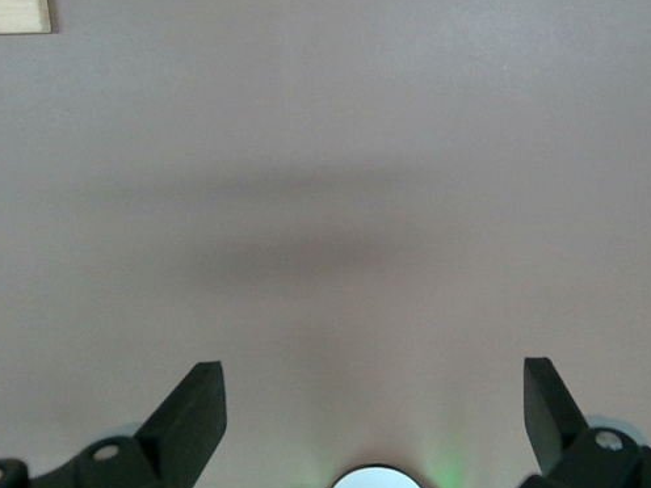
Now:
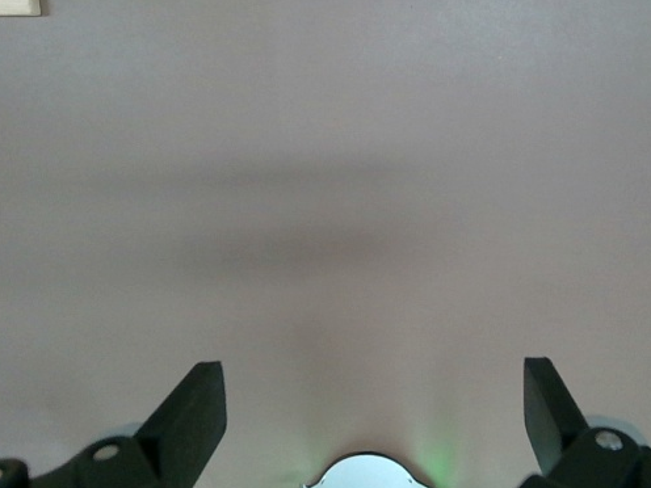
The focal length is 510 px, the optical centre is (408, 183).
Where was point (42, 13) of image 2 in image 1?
[53, 31]
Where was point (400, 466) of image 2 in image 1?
[410, 478]
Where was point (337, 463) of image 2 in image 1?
[346, 476]
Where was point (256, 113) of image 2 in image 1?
[262, 125]
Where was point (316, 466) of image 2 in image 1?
[325, 479]
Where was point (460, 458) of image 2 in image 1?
[469, 470]
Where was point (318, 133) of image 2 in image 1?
[324, 144]
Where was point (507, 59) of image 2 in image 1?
[511, 69]
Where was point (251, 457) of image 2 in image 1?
[260, 469]
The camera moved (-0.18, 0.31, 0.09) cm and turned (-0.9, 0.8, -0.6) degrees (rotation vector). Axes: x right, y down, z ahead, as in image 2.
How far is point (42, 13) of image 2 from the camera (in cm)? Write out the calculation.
In image 1: (53, 31)
Lens distortion: small
Without the rotation = (53, 31) rotated by (0.9, -0.8, 0.6) degrees = (42, 17)
Disparity in y = 17 - 13 = 4 px, too small to triangulate
Estimated depth ≈ 60.0 cm
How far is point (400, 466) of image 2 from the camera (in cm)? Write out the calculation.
In image 1: (410, 478)
Lens distortion: small
Without the rotation = (410, 478) rotated by (0.9, -0.8, 0.6) degrees = (400, 467)
Disparity in y = 467 - 466 = 1 px, too small to triangulate
Estimated depth ≈ 72.4 cm
